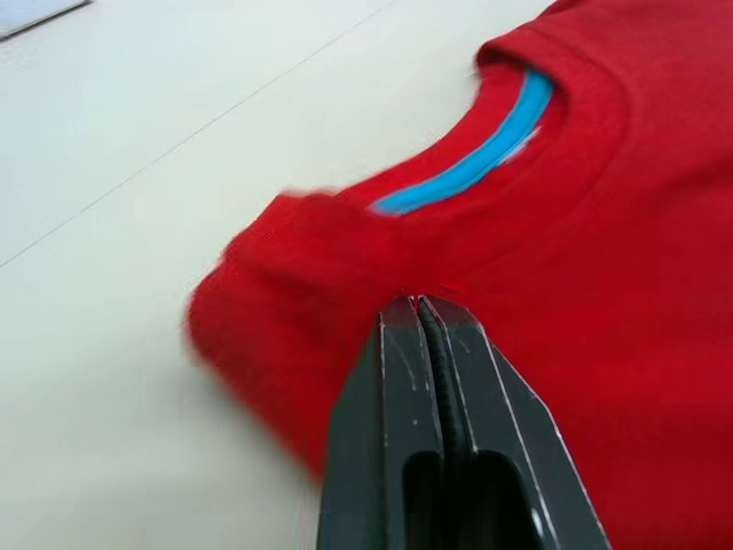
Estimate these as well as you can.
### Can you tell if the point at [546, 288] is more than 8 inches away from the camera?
No.

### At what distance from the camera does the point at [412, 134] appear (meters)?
It's about 0.149 meters away.

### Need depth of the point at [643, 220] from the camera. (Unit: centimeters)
Looks like 12.0 centimeters.

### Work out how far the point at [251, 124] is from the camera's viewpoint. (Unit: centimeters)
Around 17.8 centimeters.

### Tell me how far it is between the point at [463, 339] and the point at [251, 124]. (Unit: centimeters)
It's about 14.2 centimeters.

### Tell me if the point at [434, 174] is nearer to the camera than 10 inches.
Yes.

